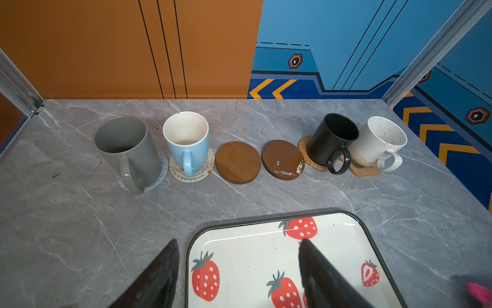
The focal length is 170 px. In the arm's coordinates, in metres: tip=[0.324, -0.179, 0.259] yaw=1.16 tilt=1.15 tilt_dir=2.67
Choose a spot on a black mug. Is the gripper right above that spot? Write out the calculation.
Black mug: at (337, 139)
Going straight down, the gripper lands at: (216, 284)
Gap right in the image ≈ 0.237 m
Gap up in the image ≈ 0.233 m
Image right, in the arm's axes = (cos(yaw), sin(yaw)) = (cos(1.16), sin(1.16)) = (0.399, 0.917)
Image up, in the arm's axes = (-sin(yaw), cos(yaw)) = (-0.917, 0.399)
Move = gap right × image right + gap up × image up = 0.237 × (0.399, 0.917) + 0.233 × (-0.917, 0.399) = (-0.119, 0.310) m
New position = tip + move = (0.324, -0.179) + (-0.119, 0.310) = (0.205, 0.131) m
Length of the move = √((-0.119)² + 0.310²) = 0.332 m
Lined up (within 0.02 m)? 0.332 ≥ 0.02, so no
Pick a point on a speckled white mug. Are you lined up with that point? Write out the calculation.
Speckled white mug: at (371, 140)
Going straight down, the gripper lands at: (216, 284)
Gap right in the image ≈ 0.334 m
Gap up in the image ≈ 0.248 m
Image right, in the arm's axes = (cos(yaw), sin(yaw)) = (cos(1.16), sin(1.16)) = (0.399, 0.917)
Image up, in the arm's axes = (-sin(yaw), cos(yaw)) = (-0.917, 0.399)
Move = gap right × image right + gap up × image up = 0.334 × (0.399, 0.917) + 0.248 × (-0.917, 0.399) = (-0.094, 0.405) m
New position = tip + move = (0.324, -0.179) + (-0.094, 0.405) = (0.230, 0.226) m
Length of the move = √((-0.094)² + 0.405²) = 0.416 m
Lined up (within 0.02 m)? 0.416 ≥ 0.02, so no
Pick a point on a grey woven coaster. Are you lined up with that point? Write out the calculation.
Grey woven coaster: at (151, 186)
Going straight down, the gripper lands at: (216, 284)
Gap right in the image ≈ -0.146 m
Gap up in the image ≈ 0.153 m
Image right, in the arm's axes = (cos(yaw), sin(yaw)) = (cos(1.16), sin(1.16)) = (0.399, 0.917)
Image up, in the arm's axes = (-sin(yaw), cos(yaw)) = (-0.917, 0.399)
Move = gap right × image right + gap up × image up = -0.146 × (0.399, 0.917) + 0.153 × (-0.917, 0.399) = (-0.199, -0.073) m
New position = tip + move = (0.324, -0.179) + (-0.199, -0.073) = (0.125, -0.252) m
Length of the move = √((-0.199)² + (-0.073)²) = 0.212 m
Lined up (within 0.02 m)? 0.212 ≥ 0.02, so no
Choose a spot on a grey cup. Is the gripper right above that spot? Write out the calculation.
Grey cup: at (123, 142)
Going straight down, the gripper lands at: (216, 284)
Gap right in the image ≈ -0.194 m
Gap up in the image ≈ 0.201 m
Image right, in the arm's axes = (cos(yaw), sin(yaw)) = (cos(1.16), sin(1.16)) = (0.399, 0.917)
Image up, in the arm's axes = (-sin(yaw), cos(yaw)) = (-0.917, 0.399)
Move = gap right × image right + gap up × image up = -0.194 × (0.399, 0.917) + 0.201 × (-0.917, 0.399) = (-0.262, -0.098) m
New position = tip + move = (0.324, -0.179) + (-0.262, -0.098) = (0.062, -0.277) m
Length of the move = √((-0.262)² + (-0.098)²) = 0.280 m
Lined up (within 0.02 m)? 0.280 ≥ 0.02, so no
